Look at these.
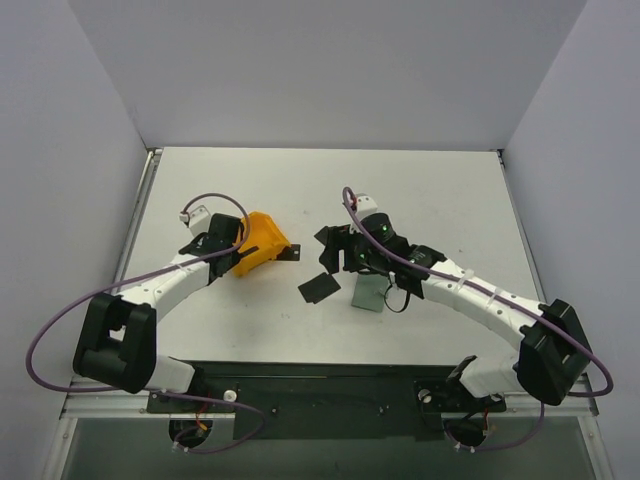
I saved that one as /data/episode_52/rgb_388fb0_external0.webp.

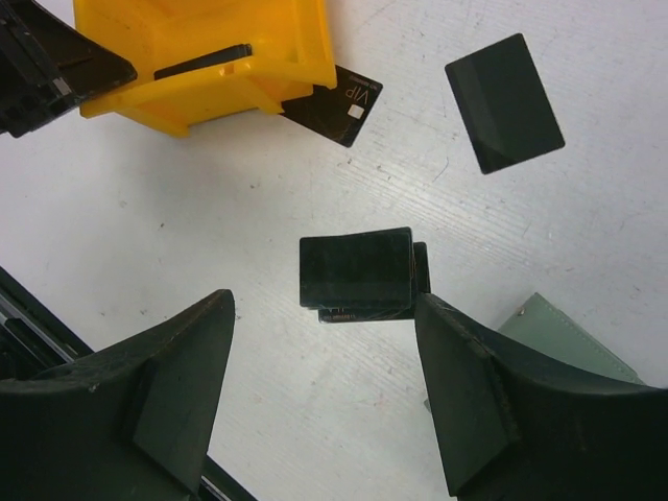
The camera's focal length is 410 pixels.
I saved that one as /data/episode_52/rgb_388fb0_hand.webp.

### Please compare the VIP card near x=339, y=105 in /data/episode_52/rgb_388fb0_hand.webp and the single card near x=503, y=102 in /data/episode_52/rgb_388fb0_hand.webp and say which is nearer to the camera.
The single card, I think.

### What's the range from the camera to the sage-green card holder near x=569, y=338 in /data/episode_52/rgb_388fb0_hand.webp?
It's about 9.9 inches away.

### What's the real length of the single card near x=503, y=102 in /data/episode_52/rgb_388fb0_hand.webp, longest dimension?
It's 3.3 inches long.

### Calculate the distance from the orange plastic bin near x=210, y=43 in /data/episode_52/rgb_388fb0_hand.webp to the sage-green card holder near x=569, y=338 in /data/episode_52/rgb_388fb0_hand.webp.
My estimate is 14.1 inches.

